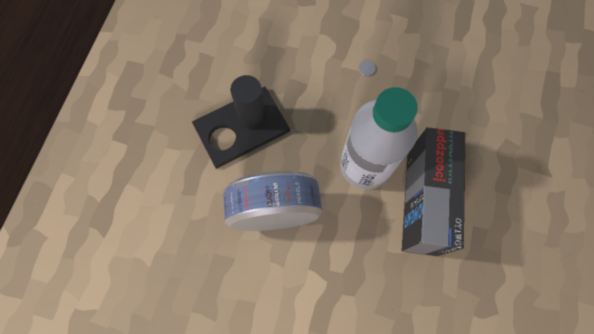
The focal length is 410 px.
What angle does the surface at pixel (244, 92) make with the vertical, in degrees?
90°.
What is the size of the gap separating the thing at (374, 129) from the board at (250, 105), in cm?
6 centimetres.
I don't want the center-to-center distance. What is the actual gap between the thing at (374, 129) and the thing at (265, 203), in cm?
3 centimetres.
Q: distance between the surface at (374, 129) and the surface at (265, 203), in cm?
10 centimetres.
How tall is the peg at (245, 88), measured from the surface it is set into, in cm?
6 centimetres.
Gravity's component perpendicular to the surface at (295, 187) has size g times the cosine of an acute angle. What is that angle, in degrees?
30°.
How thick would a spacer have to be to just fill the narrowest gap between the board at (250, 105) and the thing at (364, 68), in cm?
10 centimetres.
